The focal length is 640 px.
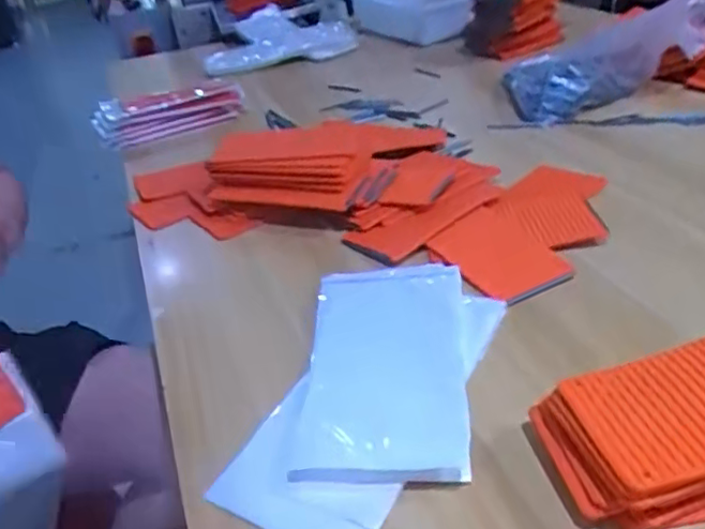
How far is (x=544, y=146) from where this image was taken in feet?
3.352

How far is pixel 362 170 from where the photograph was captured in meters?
0.818

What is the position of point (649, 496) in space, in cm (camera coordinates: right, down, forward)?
(18.1, 14.1, 38.9)

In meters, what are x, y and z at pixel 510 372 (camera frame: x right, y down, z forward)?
(0.168, 0.114, 0.680)

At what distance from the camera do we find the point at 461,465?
446 mm

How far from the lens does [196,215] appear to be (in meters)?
0.810

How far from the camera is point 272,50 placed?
1.332 meters

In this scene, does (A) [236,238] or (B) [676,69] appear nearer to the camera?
(A) [236,238]

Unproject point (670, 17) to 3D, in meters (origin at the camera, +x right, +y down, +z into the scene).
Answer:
(0.535, -0.416, 1.079)

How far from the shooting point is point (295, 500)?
45.6 cm

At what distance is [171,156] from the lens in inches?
39.94

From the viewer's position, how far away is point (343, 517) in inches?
17.44

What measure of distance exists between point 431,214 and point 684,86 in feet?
2.057

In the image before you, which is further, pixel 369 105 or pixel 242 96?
pixel 369 105

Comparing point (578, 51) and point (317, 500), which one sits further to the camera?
point (578, 51)

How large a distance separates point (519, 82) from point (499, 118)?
85 millimetres

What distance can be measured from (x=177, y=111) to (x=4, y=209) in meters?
0.351

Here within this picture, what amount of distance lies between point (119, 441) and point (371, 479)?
1.290 feet

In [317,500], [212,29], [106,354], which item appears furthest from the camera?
[212,29]

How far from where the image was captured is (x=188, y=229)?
0.780 m

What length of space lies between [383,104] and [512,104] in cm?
22.8

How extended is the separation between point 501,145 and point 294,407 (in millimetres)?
637

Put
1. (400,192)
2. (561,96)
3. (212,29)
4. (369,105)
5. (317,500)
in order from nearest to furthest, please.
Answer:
1. (317,500)
2. (400,192)
3. (561,96)
4. (369,105)
5. (212,29)
